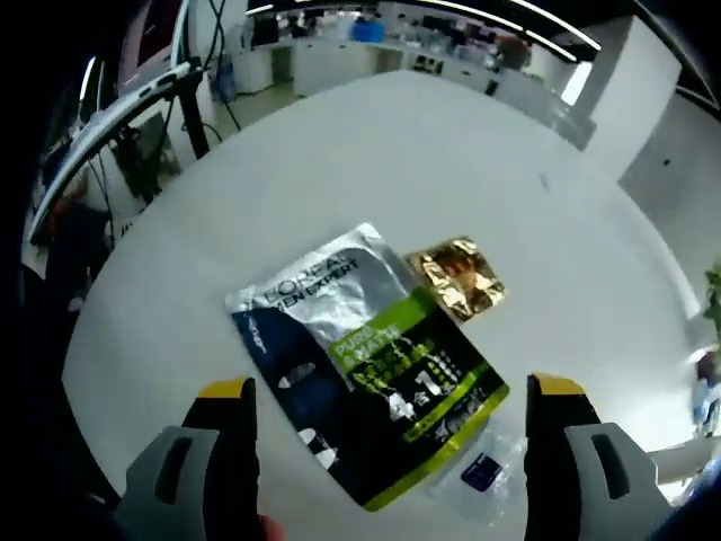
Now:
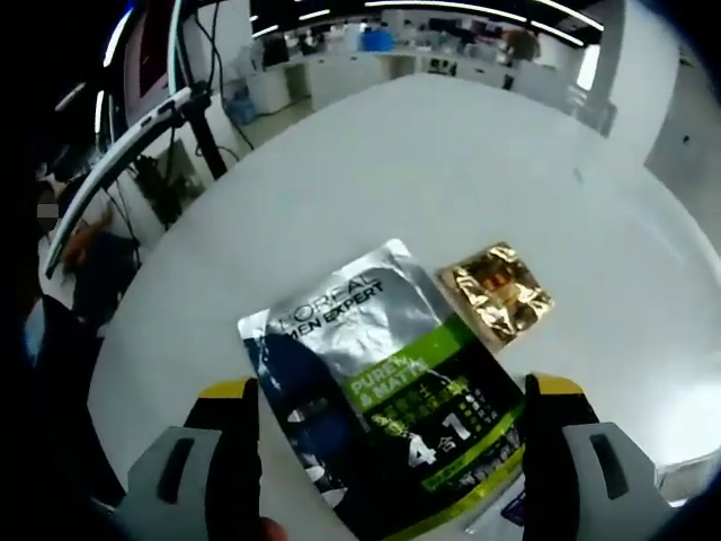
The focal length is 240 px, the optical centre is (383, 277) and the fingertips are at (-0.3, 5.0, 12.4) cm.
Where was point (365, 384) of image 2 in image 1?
[347, 347]
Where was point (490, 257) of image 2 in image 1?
[453, 248]
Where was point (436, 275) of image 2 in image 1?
[405, 258]
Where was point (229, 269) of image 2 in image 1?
[214, 246]
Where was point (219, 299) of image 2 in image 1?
[202, 273]
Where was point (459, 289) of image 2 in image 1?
[424, 272]
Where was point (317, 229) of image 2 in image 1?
[298, 211]
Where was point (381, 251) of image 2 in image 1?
[354, 234]
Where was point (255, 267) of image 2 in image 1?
[239, 245]
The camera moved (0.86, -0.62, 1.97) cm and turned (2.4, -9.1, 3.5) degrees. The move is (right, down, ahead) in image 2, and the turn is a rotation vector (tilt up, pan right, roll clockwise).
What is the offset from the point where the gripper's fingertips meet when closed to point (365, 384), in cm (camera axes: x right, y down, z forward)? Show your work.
Match in image 1: (347, 347)
Lens distortion: too large to triangulate
Depth by eye ≈ 11.1 cm
Right of the camera ≈ -0.9 cm
Down from the camera ≈ 5.4 cm
Offset = (right, down, depth) - fingertips = (-0.9, 5.4, 11.1) - (-0.3, 5.0, 12.4) = (-0.6, 0.4, -1.3) cm
Between the fingers? yes
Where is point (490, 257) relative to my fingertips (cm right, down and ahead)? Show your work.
Match in image 1: (453, 248)
Lens distortion: small
Without the rotation = (453, 248) rotated by (-2.4, 9.1, -3.5) degrees = (495, 251)
Shift in y = 251 - 257 = -6 px, too small to triangulate
Depth by eye ≈ 15.5 cm
Right of the camera ≈ 7.5 cm
Down from the camera ≈ -1.4 cm
Offset = (right, down, depth) - fingertips = (7.5, -1.4, 15.5) - (-0.3, 5.0, 12.4) = (7.8, -6.4, 3.1) cm
Between the fingers? no
